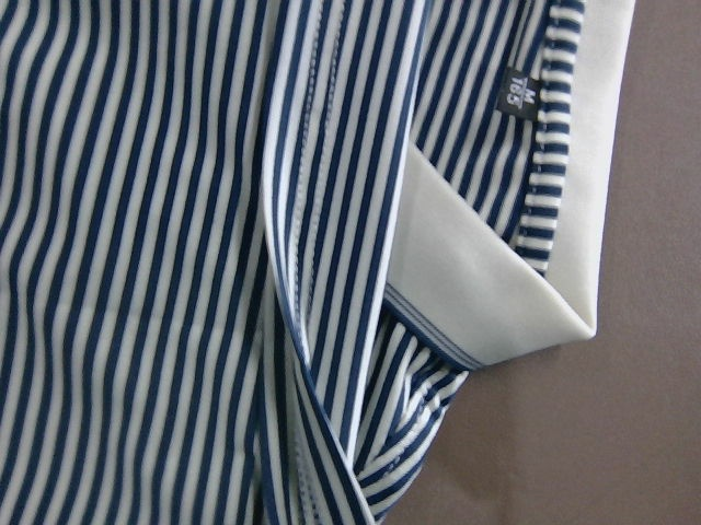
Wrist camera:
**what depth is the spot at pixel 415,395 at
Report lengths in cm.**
15.9 centimetres

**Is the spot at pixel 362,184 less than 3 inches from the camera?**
no

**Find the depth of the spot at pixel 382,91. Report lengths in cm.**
15.0 centimetres

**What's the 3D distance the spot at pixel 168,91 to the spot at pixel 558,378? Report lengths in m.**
0.156 metres

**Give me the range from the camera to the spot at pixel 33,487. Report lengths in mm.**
144 millimetres

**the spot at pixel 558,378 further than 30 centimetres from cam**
no

